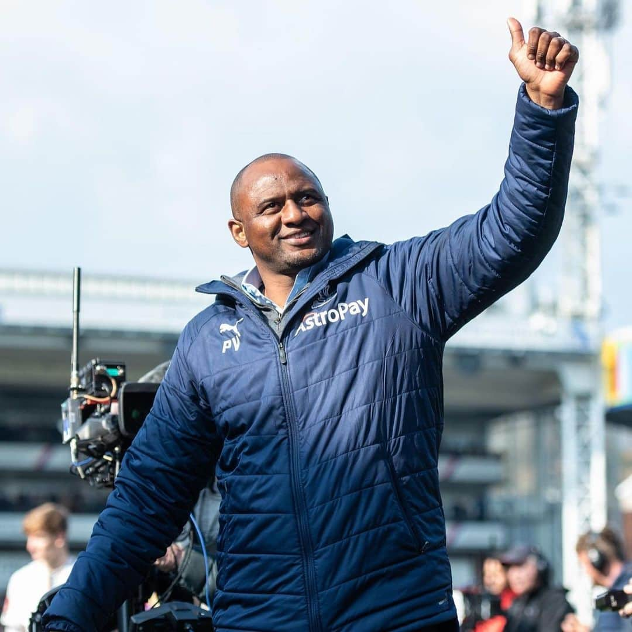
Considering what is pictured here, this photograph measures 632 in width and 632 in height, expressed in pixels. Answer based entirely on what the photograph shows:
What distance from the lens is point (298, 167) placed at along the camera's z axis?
298 centimetres

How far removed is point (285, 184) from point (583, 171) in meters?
22.5

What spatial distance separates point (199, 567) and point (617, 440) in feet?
94.1

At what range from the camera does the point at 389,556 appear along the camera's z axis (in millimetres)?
2629

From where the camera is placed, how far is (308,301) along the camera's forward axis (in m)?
2.81

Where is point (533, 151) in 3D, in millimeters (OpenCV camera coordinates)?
(434, -329, 2531)

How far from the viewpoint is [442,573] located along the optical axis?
105 inches

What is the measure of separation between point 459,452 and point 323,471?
106 ft

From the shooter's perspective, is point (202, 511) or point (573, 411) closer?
point (202, 511)

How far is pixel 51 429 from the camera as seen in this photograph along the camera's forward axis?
32469 millimetres

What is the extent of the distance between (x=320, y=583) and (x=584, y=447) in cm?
2375

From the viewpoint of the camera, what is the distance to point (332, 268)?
2.87 metres

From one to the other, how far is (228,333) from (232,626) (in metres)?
0.66

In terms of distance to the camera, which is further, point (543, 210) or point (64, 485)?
point (64, 485)

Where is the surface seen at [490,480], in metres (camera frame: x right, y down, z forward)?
(4.81, 4.52, 34.91)

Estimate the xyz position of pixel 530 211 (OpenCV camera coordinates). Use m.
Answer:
(0.43, -0.21, 2.56)

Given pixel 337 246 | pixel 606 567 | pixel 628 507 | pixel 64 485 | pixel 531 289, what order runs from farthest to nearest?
1. pixel 628 507
2. pixel 64 485
3. pixel 531 289
4. pixel 606 567
5. pixel 337 246

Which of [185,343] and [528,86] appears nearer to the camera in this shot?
[528,86]

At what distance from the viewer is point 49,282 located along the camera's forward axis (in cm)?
2572

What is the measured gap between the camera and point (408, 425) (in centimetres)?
270

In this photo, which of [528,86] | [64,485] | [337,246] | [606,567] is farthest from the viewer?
[64,485]

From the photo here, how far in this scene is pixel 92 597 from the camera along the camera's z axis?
2.94 metres

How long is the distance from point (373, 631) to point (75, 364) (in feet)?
6.44
